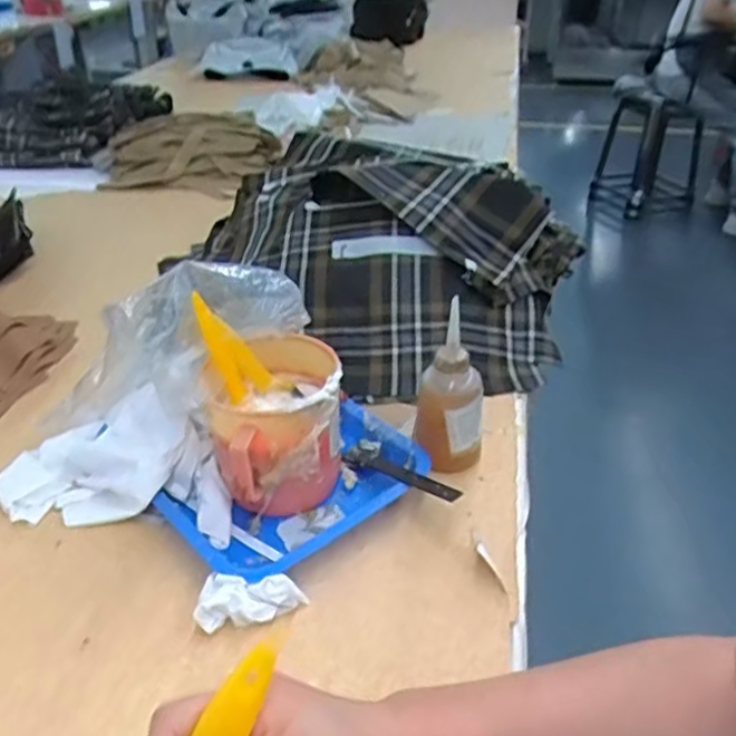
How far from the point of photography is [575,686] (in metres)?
0.34

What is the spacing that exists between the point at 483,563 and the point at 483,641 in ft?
0.21

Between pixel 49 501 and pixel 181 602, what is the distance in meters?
0.18

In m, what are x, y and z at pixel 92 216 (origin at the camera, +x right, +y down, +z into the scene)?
(-0.498, -0.273, 1.308)

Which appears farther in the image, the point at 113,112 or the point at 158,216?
the point at 113,112

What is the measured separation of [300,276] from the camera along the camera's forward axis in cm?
86.2

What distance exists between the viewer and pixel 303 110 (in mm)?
1672

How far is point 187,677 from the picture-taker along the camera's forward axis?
51.6cm

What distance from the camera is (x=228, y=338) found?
63.6cm

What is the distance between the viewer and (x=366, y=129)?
173.6cm

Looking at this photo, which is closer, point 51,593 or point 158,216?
point 51,593

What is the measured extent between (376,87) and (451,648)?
5.333 feet

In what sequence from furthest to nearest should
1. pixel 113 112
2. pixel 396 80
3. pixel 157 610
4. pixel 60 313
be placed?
pixel 396 80, pixel 113 112, pixel 60 313, pixel 157 610

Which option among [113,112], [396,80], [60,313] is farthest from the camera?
[396,80]

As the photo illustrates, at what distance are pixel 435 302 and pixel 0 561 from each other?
19.92 inches

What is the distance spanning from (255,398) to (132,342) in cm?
12.9

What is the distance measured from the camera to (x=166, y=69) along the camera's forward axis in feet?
6.68

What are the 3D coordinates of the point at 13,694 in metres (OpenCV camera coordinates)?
(-0.253, 0.233, 0.518)

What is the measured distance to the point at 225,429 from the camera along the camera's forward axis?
1.981ft

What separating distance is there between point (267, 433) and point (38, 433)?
291 millimetres

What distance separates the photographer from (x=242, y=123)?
140.0 cm

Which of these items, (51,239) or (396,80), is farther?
(396,80)

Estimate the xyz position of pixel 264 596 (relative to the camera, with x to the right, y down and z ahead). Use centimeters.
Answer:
(-7.9, 17.4, 55.3)
